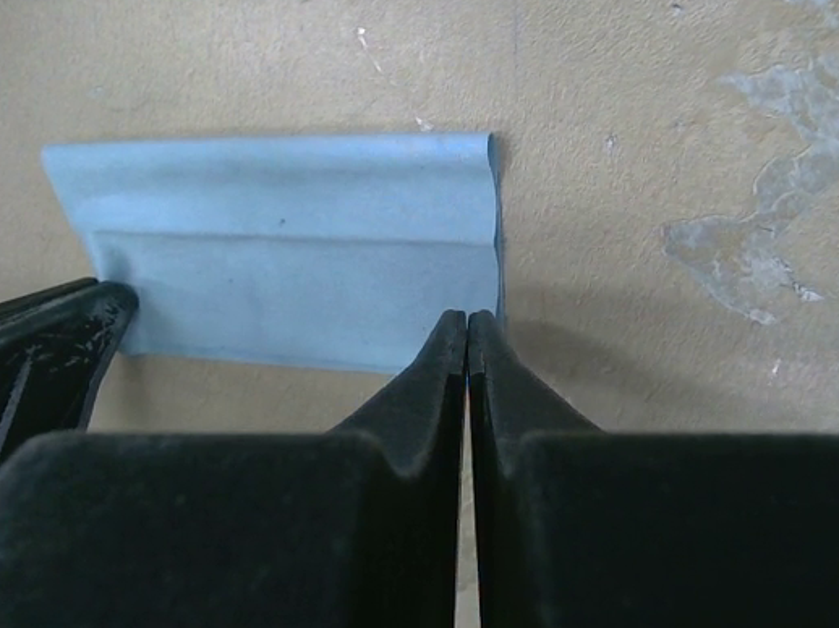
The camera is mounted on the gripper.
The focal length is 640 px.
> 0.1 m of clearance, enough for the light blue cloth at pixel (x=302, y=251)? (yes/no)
Yes.
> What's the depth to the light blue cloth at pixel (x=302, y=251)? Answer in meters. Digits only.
0.178
